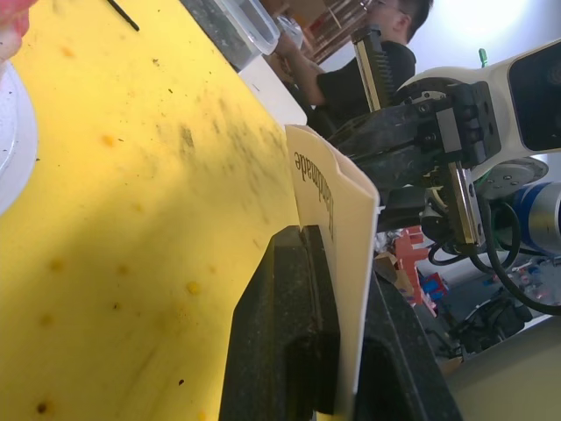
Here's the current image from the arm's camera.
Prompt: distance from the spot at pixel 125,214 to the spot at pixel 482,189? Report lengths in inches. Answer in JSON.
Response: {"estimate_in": 10.7}

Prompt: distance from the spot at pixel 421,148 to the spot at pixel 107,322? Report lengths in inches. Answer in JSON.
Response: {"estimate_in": 5.6}

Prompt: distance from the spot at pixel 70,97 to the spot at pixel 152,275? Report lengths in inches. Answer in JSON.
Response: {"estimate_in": 3.6}

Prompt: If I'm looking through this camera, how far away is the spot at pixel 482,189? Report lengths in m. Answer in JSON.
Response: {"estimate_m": 0.284}

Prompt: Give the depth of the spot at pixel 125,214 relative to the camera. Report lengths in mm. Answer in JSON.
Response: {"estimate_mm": 149}

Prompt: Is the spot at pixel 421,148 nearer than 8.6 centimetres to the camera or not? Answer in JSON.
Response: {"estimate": false}

